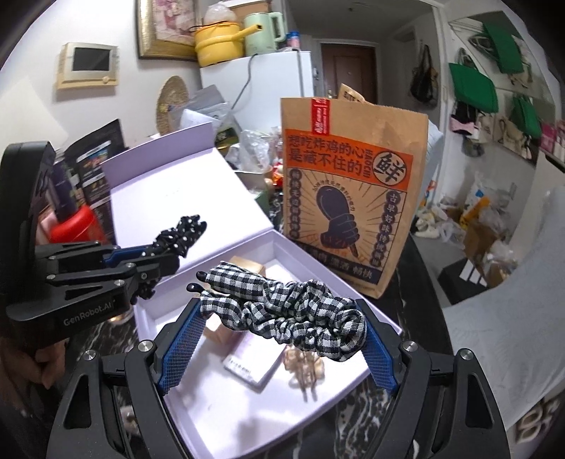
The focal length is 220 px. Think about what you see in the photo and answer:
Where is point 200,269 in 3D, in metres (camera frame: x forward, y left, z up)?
(0.271, 0.101, -0.037)

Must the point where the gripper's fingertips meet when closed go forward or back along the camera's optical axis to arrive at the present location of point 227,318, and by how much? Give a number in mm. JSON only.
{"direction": "back", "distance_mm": 28}

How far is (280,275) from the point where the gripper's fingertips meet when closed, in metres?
0.184

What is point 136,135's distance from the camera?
572mm

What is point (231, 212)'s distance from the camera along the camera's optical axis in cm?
31.3

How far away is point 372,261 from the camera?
23.9cm

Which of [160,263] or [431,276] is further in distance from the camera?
[431,276]

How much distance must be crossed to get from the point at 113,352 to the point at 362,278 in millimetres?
364

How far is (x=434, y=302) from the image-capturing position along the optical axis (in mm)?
242

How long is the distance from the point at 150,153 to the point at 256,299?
353mm

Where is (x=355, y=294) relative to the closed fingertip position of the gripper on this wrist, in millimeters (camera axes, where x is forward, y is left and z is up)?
(82, -79, -19)

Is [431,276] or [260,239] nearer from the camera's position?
[260,239]

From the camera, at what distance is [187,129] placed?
33.2cm

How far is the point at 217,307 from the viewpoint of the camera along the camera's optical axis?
0.103 m

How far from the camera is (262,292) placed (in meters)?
0.106

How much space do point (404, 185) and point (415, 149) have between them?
3.7 cm

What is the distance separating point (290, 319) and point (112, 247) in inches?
6.28

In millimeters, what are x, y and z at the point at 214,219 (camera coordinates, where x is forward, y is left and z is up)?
(302, 92, 31)

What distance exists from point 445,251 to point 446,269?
407 mm

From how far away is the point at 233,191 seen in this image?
334 mm

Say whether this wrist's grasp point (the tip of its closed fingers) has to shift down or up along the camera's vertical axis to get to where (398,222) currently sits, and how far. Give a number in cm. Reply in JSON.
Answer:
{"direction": "up", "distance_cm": 5.5}

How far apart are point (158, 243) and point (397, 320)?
281 mm

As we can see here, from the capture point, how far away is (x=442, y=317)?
0.221m

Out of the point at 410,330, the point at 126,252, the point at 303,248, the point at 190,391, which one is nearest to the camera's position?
the point at 126,252

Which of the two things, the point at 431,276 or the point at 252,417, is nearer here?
the point at 252,417

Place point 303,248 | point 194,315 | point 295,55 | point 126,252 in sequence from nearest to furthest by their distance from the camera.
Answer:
point 194,315
point 126,252
point 303,248
point 295,55

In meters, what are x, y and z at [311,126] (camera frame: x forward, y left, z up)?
(0.197, -0.034, 0.116)
